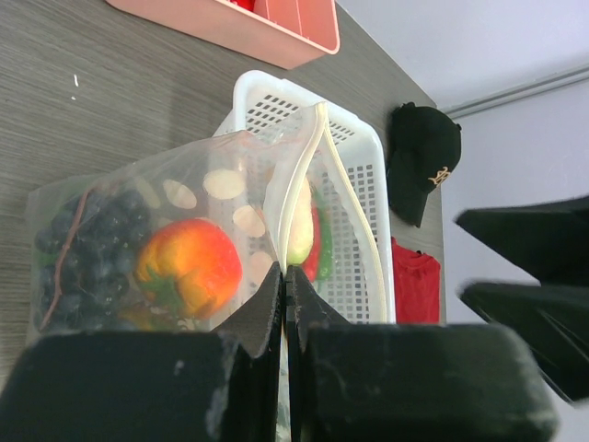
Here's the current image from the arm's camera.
| direct distance the surface at column 111, row 169–the surface at column 282, row 158 (mm) | 246 |
| distance from camera to the surface at column 282, row 158 (mm) | 162 |
| larger camera distance the surface at column 316, row 307 or the surface at column 289, row 157 | surface at column 289, row 157 |
| extra camera distance the surface at column 333, row 110 compared to the surface at column 288, row 205 (mm) | 289 |
| est. distance the surface at column 439, row 239 to the surface at column 288, row 205 (mm) | 859 |
| the surface at column 333, row 110 ↔ the surface at column 289, row 157 distance (mm) | 297 |
| the surface at column 111, row 169 distance from lens (mm) | 340 |
| the surface at column 439, row 239 depth estimate (mm) | 918 |
